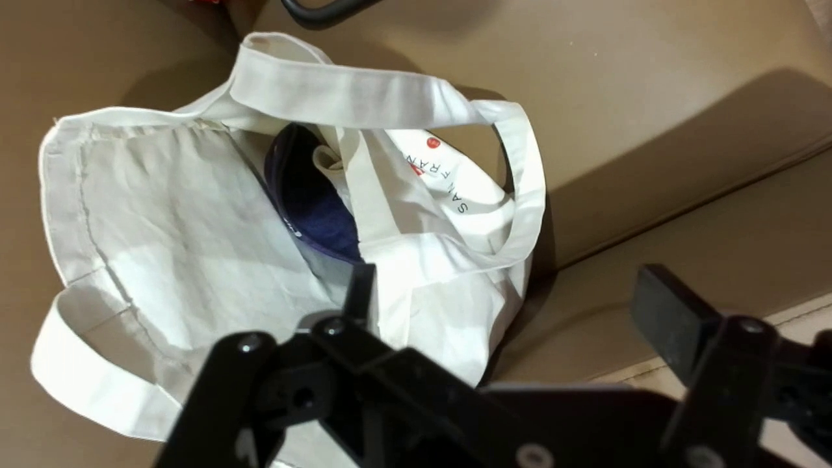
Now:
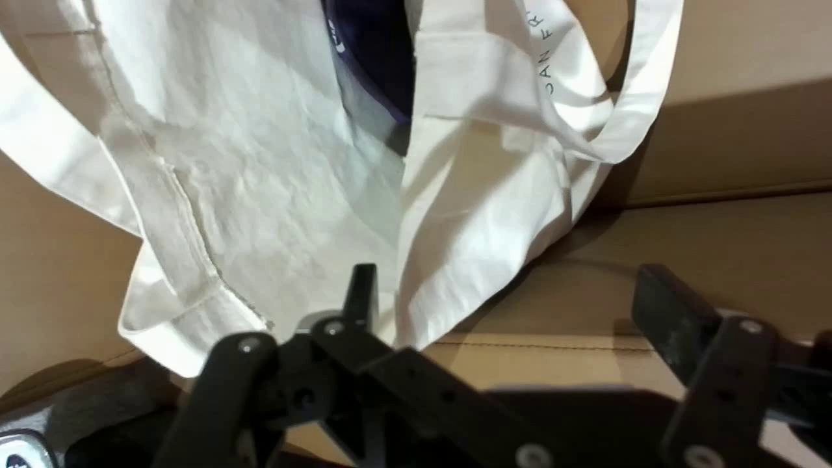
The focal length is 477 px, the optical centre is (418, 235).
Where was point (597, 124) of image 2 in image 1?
[507, 220]
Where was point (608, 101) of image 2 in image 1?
[510, 201]
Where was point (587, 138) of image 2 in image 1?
[503, 236]
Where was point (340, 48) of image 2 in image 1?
[298, 234]
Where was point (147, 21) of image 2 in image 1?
[161, 282]
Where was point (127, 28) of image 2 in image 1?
[150, 293]
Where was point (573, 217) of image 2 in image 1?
[520, 294]
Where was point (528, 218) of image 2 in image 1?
[479, 321]
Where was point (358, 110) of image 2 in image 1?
[325, 270]
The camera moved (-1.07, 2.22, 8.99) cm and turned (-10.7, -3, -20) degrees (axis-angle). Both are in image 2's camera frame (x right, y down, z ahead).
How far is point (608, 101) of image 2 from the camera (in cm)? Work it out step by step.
Match in image 1: (510, 201)
Lens distortion: small
Corrected for the turn = (510, 201) rotated by (10.7, 3, 20) degrees = (560, 150)
Shift in y = 150 - 101 = 49 px
Pixels from centre = 150 - 235 = -85 px
Depth = (focal length * move down - pixels from centre * move ahead) / shift = (477 * 2.22 - (-85) * 8.99) / 49 = (1058.94 - (-764.15)) / 49 = 1823.09 / 49 = 37.2 cm
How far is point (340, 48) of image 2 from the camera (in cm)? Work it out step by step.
Match in image 1: (298, 234)
Lens distortion: small
Corrected for the turn = (298, 234) rotated by (10.7, 3, 20) degrees = (344, 108)
Shift in y = 108 - 48 = 60 px
Pixels from centre = 108 - 235 = -127 px
Depth = (focal length * move down - pixels from centre * move ahead) / shift = (477 * 2.22 - (-127) * 8.99) / 60 = (1058.94 - (-1141.73)) / 60 = 2200.67 / 60 = 36.7 cm
